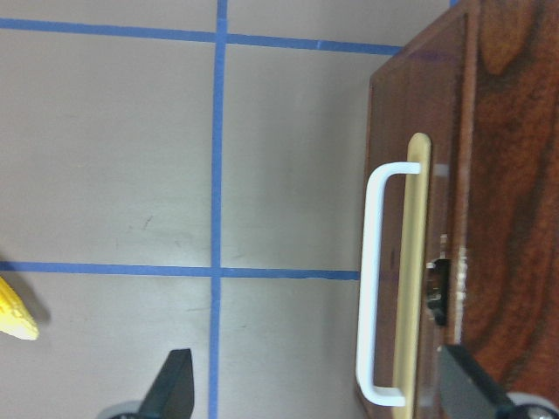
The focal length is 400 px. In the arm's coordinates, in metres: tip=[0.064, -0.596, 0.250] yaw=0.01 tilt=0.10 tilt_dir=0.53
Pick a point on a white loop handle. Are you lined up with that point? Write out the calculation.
White loop handle: at (385, 396)
Spot straight below the gripper: (274, 252)
Gap right in the picture: about 0.072 m
Gap up in the picture: about -0.088 m
Picture right, in the arm's axes = (cos(yaw), sin(yaw)) = (cos(0.01), sin(0.01)) = (1.000, 0.010)
Picture up, in the arm's axes = (-sin(yaw), cos(yaw)) = (-0.010, 1.000)
Move = gap right * picture right + gap up * picture up = 0.072 * (1.000, 0.010) + (-0.088) * (-0.010, 1.000) = (0.073, -0.087) m
Target = tip + move = (0.064, -0.596) + (0.073, -0.087) = (0.137, -0.683) m
Length of the move = sqrt(0.073^2 + (-0.087)^2) = 0.114 m
Lined up (within 0.02 m)? 0.114 >= 0.02, so no
